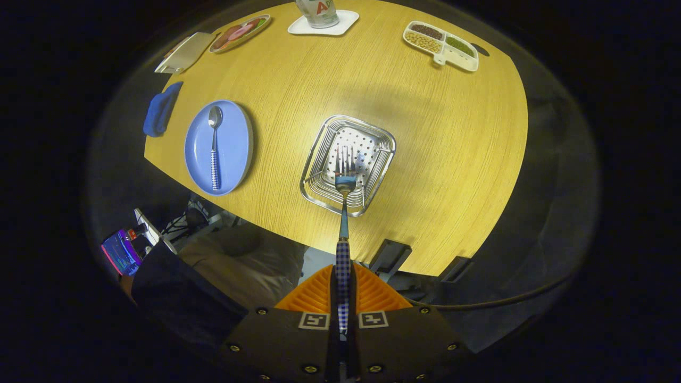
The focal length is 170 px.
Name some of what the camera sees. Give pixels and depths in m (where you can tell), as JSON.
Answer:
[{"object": "wooden table", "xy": [435, 138], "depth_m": 0.227}, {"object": "fork", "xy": [344, 213]}, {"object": "white coaster", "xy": [343, 23]}, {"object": "white tray", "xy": [183, 52]}, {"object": "blue cloth", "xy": [159, 109]}, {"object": "blue plate", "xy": [234, 143], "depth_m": 0.264}]

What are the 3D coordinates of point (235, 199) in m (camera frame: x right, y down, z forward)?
(-0.225, 0.003, 0.311)

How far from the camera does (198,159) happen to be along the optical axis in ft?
0.908

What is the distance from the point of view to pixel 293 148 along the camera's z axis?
263mm

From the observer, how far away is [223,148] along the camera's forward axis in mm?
270

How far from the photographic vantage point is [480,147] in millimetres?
216

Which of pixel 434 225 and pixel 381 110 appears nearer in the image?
pixel 381 110

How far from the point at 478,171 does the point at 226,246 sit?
0.599 m

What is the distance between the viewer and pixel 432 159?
0.239m

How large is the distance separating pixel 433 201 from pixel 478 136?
155mm

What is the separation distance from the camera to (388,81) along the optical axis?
20.6 centimetres

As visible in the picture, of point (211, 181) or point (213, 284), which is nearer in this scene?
point (213, 284)

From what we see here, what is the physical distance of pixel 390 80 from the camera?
0.674 feet

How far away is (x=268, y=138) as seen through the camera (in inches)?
10.28

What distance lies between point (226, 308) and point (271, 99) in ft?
1.434

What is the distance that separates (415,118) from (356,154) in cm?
11.4

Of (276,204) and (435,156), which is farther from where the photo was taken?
(276,204)

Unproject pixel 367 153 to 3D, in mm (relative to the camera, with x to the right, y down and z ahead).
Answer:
(34, -75, 245)
